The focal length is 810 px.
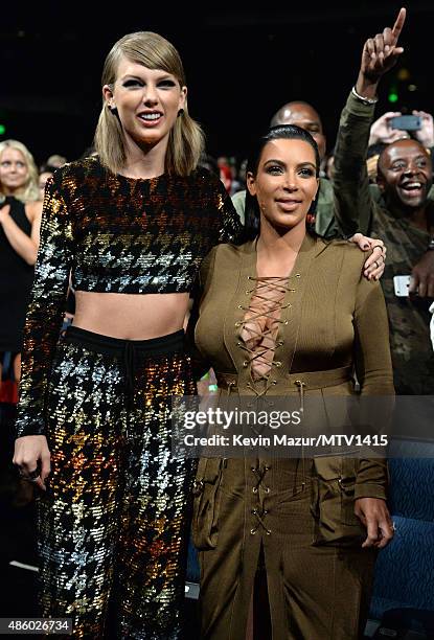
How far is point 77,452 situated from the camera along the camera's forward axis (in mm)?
1818

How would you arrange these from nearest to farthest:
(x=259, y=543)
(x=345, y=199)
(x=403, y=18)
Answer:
(x=259, y=543), (x=403, y=18), (x=345, y=199)

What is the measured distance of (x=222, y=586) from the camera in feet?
5.72

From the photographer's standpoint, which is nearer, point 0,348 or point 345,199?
point 345,199

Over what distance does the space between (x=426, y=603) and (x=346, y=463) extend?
106cm

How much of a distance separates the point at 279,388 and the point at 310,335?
132 mm

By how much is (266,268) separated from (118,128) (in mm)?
494

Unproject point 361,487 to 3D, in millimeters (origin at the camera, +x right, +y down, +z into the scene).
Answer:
(298, 346, 1669)

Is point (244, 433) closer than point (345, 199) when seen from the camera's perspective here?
Yes

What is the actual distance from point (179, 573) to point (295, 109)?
1956mm

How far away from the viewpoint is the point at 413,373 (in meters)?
2.86

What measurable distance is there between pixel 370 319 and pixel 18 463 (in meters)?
0.85

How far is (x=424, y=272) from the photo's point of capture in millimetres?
2529

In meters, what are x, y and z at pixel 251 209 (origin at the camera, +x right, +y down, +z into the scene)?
(0.08, -0.26, 1.92)

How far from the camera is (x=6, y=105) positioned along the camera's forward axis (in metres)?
10.5

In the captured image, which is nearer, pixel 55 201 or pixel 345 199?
pixel 55 201

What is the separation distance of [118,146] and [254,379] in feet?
2.13

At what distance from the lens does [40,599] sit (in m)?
1.88

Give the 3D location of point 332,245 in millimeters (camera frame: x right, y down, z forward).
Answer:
(258, -168, 1814)

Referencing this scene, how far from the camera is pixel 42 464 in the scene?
1.83 metres

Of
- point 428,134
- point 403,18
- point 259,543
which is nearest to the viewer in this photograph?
point 259,543

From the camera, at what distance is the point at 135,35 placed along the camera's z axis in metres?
1.88

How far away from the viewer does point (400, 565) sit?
8.46 feet
